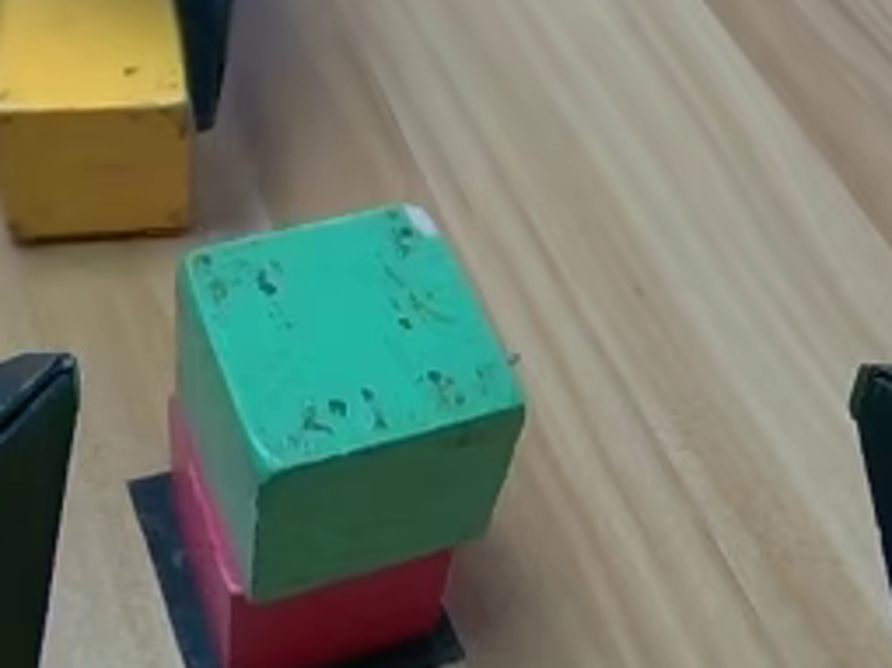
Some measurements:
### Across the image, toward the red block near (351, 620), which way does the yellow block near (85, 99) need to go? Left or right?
Right

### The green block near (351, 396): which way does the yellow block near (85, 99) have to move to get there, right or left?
Right

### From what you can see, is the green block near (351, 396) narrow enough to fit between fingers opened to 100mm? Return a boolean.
True

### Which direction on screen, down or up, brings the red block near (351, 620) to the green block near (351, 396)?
Up

